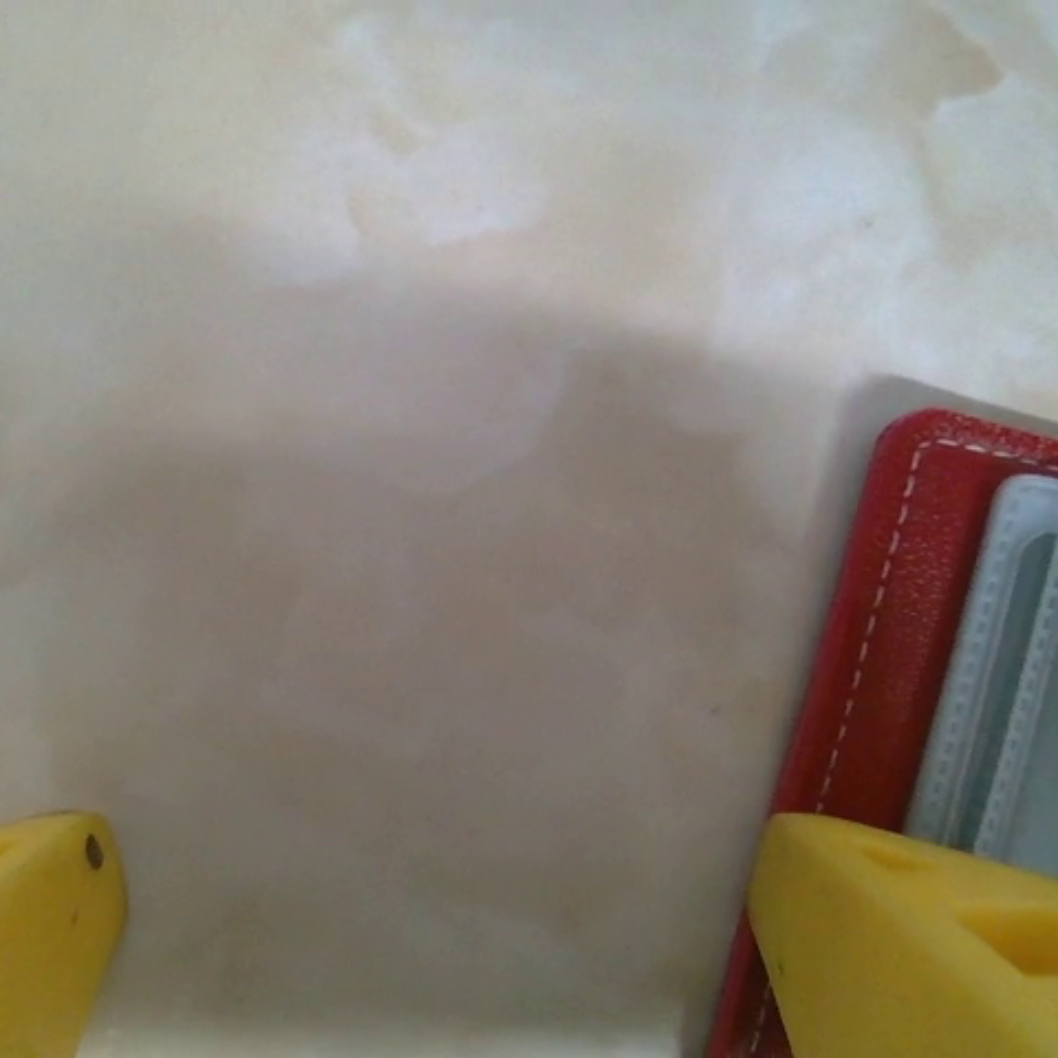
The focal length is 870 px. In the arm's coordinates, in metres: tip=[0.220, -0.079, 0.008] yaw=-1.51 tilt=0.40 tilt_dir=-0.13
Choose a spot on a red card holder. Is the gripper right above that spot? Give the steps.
Red card holder: pixel (937, 472)
Where the gripper would land: (438, 852)
Gap right in the picture ≈ 0.052 m
Gap up in the picture ≈ 0.042 m
Picture right, in the arm's axes = (cos(yaw), sin(yaw)) = (cos(-1.51), sin(-1.51)) = (0.061, -0.998)
Picture up, in the arm's axes = (-sin(yaw), cos(yaw)) = (0.998, 0.061)
Move = gap right × picture right + gap up × picture up = 0.052 × (0.061, -0.998) + 0.042 × (0.998, 0.061) = (0.045, -0.049) m
Goal = tip + move = (0.220, -0.079) + (0.045, -0.049) = (0.265, -0.128) m
Distance to move = √(0.045² + (-0.049)²) = 0.067 m
Lined up (within 0.02 m)? 0.067 ≥ 0.02, so no
